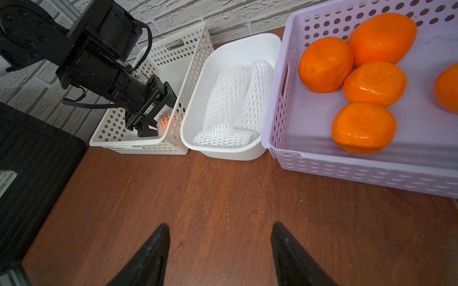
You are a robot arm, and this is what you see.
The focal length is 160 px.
Q: Set the gripper width for the orange at (326, 60): how wide is it in meters? Roughly is fine. Leave out the unit.
A: 0.07
Q: What's the camera depth reading for the white oblong plastic tub at (260, 47) in meters? Roughly is fine. Leave out the unit.
A: 0.34
Q: Which one is closer up, the orange at (326, 60) or the lilac basket?
A: orange
